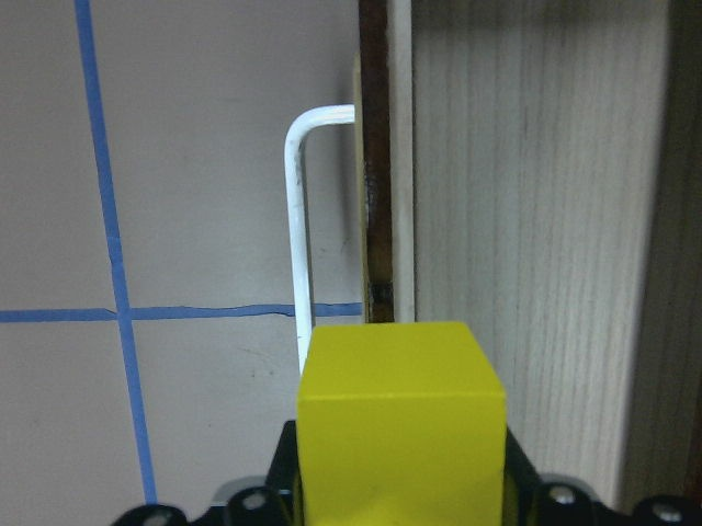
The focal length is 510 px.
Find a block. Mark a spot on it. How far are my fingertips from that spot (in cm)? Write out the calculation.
Where the fingertips would meet: at (393, 447), depth: about 16.0 cm
Block: at (403, 411), depth: about 12.7 cm
Ahead = object depth - fingertip depth = 12.7 - 16.0 = -3.3 cm
Right of the fingertips: about 0.0 cm
Down from the fingertips: about -2.1 cm
Straight-line distance = sqrt(ahead^2 + right^2 + down^2) = sqrt((-3.3)^2 + 0.0^2 + (-2.1)^2) = 3.9 cm
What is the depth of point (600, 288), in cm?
25.7
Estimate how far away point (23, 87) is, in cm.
35.1
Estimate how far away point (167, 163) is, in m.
0.365
